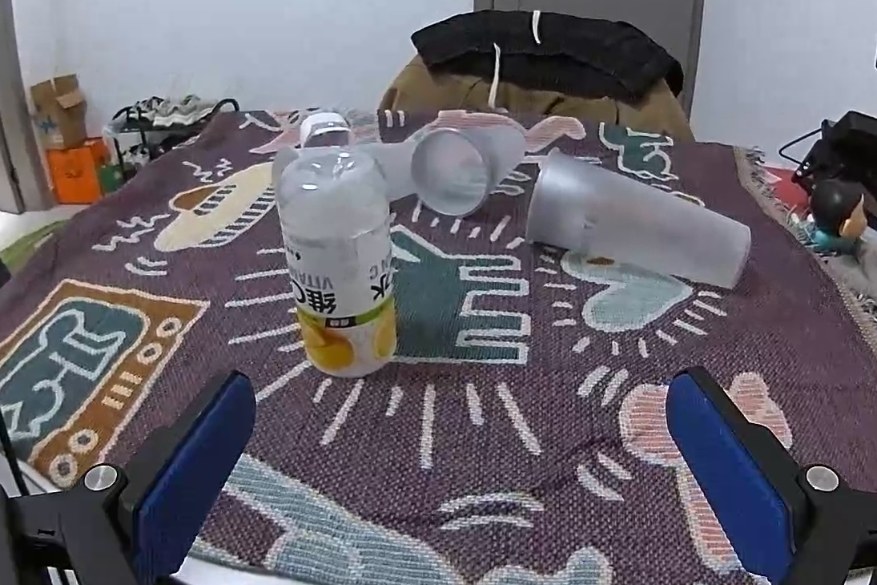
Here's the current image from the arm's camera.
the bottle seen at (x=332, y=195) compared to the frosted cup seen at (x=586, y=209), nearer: The bottle.
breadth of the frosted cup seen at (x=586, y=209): 68 mm.
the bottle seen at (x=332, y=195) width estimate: 58 mm.
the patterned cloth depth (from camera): 242 mm.
